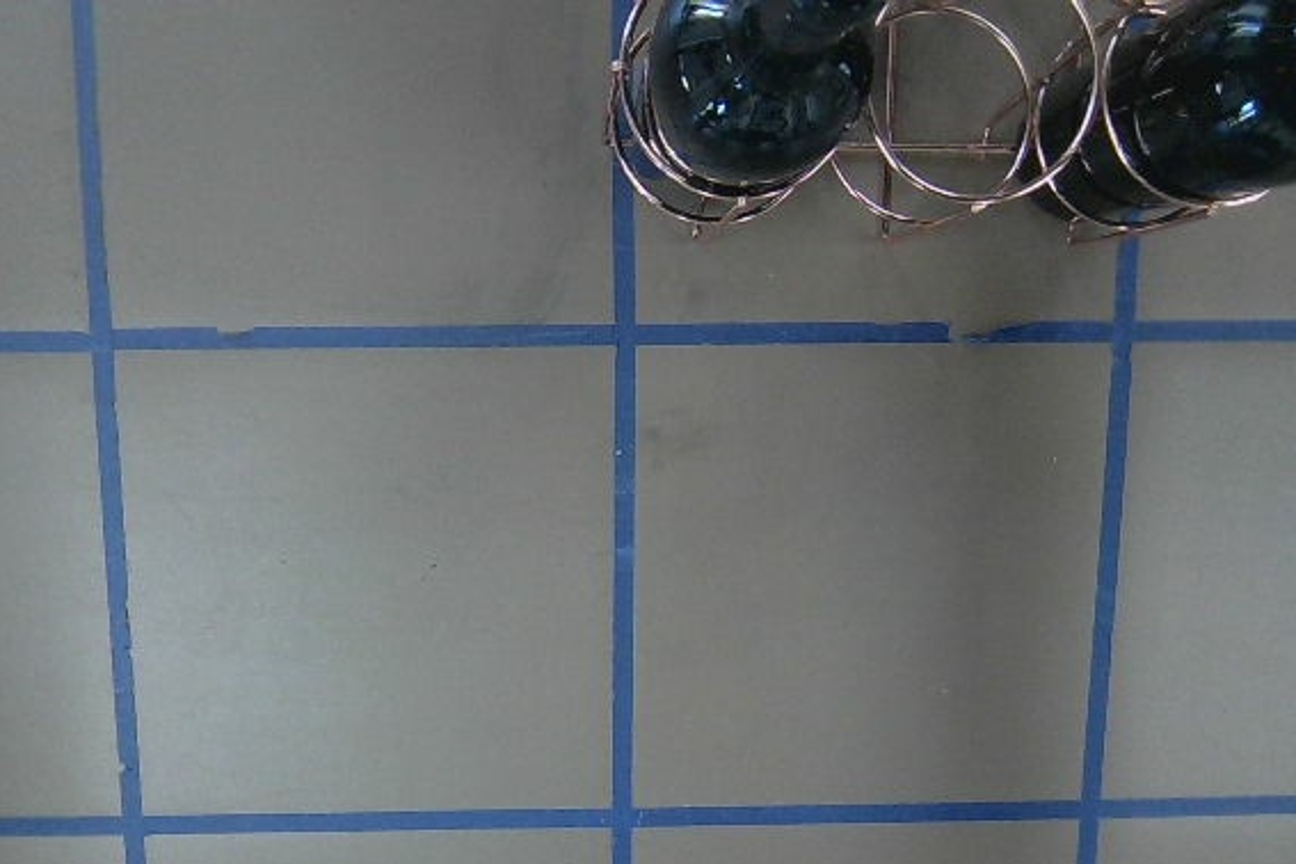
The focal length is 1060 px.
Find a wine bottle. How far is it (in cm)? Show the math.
Location: (757, 81)
Endpoints: (650, 93), (867, 93)
Span in pixels = 867 − 650 = 217 px
Real span ≈ 6.7 cm
Distance from the camera = focal length × real span ÷ span in pixels = 1060 × 6.7 ÷ 217 = 32.7 cm
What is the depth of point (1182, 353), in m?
0.51
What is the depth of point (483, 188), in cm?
48.6
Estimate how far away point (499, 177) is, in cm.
48.5
